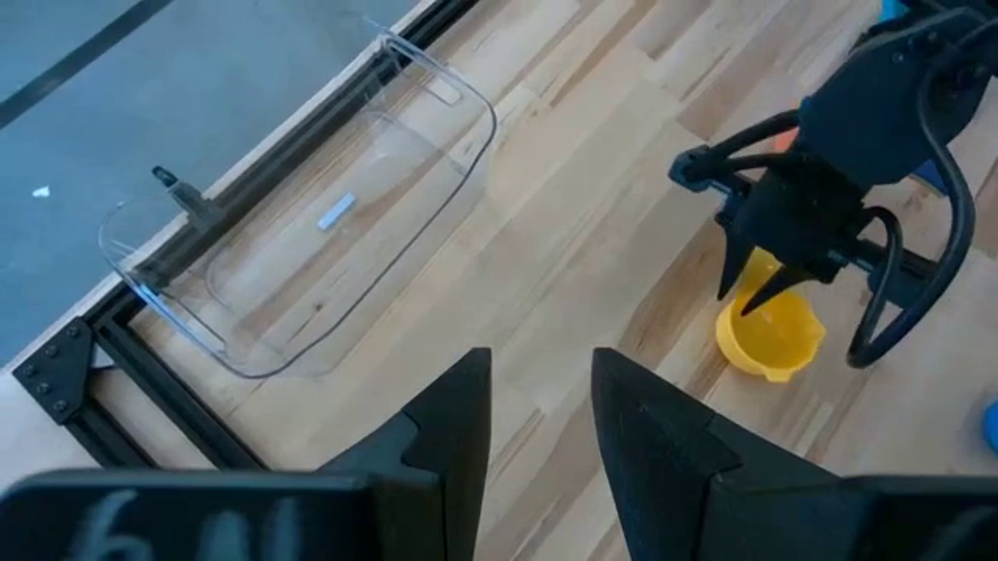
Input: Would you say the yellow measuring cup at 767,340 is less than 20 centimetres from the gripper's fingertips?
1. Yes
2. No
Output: 2. No
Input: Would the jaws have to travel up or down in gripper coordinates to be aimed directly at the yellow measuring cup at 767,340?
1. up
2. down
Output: 2. down
